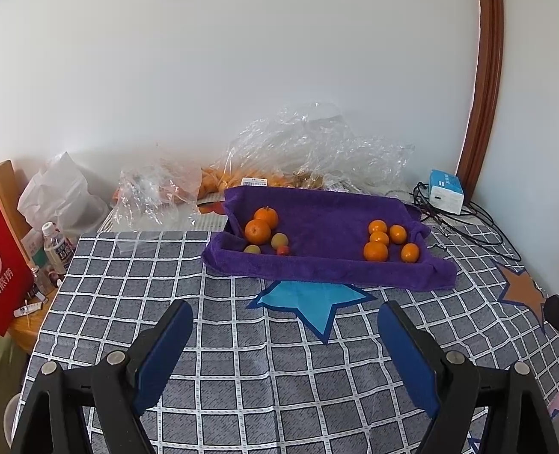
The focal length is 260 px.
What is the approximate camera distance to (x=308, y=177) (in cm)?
56.3

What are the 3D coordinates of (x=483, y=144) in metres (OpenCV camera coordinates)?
(0.590, -0.244, 0.569)

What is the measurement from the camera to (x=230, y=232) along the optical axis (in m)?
0.410

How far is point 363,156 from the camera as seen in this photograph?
0.561 m

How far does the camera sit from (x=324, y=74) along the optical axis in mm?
525

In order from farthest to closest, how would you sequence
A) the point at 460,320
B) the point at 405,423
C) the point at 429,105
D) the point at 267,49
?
the point at 429,105, the point at 267,49, the point at 460,320, the point at 405,423

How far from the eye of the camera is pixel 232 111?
0.555 meters

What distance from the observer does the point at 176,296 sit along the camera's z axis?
12.81 inches

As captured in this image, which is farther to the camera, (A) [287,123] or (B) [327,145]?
(B) [327,145]

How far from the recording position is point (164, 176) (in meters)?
0.474

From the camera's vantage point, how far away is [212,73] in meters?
0.504

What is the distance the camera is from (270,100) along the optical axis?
55.0cm

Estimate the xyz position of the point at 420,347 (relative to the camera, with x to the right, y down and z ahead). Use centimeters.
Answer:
(4.8, 4.1, 7.3)

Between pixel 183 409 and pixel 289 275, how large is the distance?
22.2 cm

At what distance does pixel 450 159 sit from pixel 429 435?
32.30 inches

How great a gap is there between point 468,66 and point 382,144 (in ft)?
1.355

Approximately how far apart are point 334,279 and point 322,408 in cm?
18.2

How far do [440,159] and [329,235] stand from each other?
1.601 ft

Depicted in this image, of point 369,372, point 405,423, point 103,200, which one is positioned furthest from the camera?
point 103,200

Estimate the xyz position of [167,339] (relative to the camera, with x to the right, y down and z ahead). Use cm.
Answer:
(-4.1, 4.1, 8.4)

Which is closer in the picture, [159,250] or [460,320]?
[460,320]

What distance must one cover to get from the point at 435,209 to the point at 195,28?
0.693 meters
